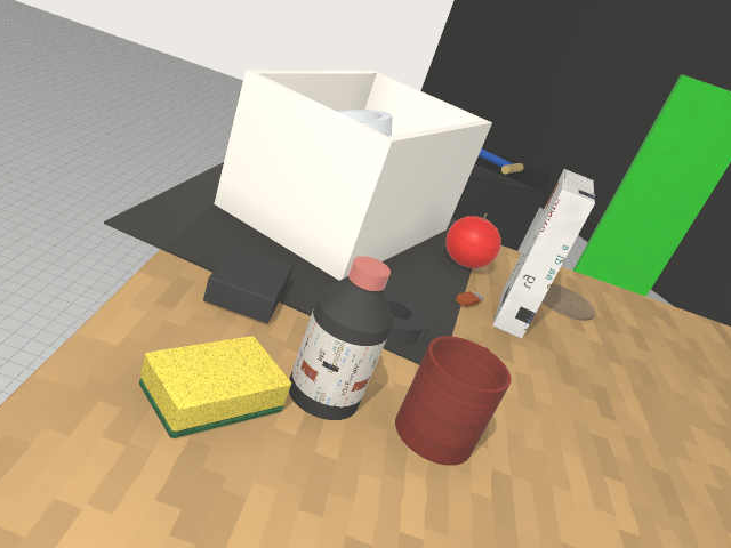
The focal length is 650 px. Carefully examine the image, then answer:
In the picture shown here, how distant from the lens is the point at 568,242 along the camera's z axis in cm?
70.4

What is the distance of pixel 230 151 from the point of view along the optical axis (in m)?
0.76

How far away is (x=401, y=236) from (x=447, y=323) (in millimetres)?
150

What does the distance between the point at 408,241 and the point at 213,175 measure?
282mm

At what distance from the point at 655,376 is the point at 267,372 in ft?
1.67

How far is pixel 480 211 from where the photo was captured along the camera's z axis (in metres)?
1.95

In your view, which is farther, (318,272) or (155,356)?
(318,272)

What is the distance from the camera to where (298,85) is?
80.6 centimetres

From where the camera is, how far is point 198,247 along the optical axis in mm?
692

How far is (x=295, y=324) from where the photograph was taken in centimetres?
62.9

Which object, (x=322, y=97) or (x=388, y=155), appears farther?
(x=322, y=97)

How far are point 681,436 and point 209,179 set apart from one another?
24.94 inches

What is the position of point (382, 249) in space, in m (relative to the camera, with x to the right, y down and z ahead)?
(0.020, -0.030, 0.789)

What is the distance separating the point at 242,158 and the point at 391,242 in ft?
0.68

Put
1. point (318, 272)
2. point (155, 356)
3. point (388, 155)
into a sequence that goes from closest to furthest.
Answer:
point (155, 356) → point (388, 155) → point (318, 272)

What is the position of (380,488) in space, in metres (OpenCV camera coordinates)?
(0.011, 0.159, 0.480)

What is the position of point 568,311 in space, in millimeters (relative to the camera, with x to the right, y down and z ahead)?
(264, 48, 862)

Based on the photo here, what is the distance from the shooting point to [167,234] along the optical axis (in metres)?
0.69

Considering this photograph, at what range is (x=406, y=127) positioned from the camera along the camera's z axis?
959 mm

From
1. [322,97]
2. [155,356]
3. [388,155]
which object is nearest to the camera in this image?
[155,356]

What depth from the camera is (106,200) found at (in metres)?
2.72

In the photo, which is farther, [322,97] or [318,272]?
[322,97]

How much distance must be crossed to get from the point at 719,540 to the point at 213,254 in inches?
21.13
